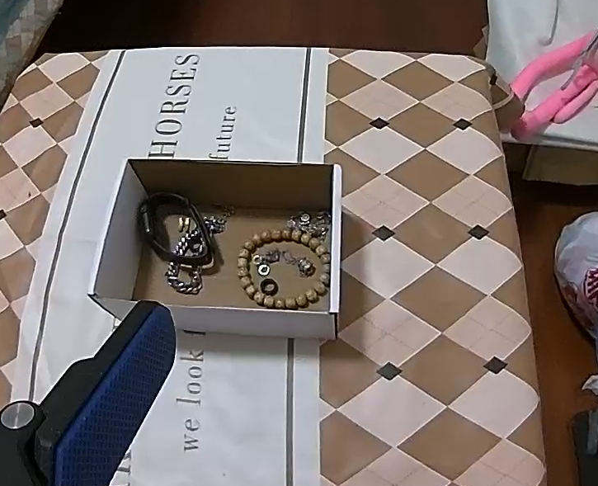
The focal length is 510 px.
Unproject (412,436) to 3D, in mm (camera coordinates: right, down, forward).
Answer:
(80, 150, 363)

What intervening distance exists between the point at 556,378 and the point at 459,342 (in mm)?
521

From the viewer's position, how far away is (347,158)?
1.561ft

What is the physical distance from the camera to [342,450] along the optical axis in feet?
1.192

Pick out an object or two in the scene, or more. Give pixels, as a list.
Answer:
- wooden bead bracelet [284, 269]
- black cord bracelet [175, 225]

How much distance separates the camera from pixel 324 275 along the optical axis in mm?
417

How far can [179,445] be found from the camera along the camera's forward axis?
371 mm

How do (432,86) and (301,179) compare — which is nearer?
(301,179)

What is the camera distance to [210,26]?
1.227 meters

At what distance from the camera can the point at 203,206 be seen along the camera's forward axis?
45.8 cm

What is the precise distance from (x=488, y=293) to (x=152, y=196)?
0.300 metres

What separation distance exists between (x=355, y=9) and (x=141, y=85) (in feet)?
2.892

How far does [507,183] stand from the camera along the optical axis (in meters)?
0.454

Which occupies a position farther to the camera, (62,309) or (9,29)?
(9,29)

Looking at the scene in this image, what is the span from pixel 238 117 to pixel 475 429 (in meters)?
0.365

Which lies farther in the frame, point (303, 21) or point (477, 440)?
point (303, 21)

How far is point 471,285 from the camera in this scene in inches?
16.18

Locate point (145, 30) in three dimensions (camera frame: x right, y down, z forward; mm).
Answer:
(-428, -542, 1234)
